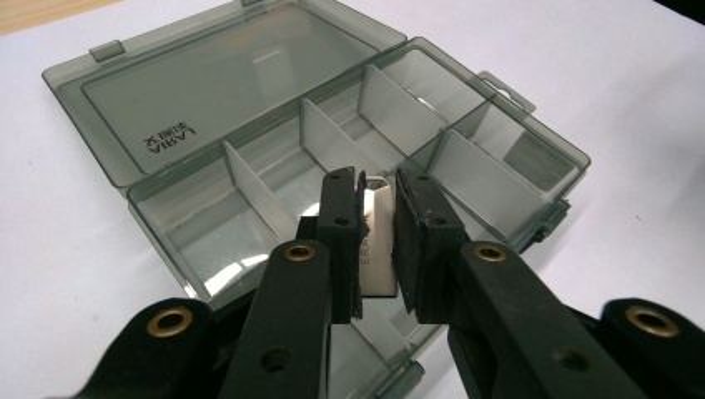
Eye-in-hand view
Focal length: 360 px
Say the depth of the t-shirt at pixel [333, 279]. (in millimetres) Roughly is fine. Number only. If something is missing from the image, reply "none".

none

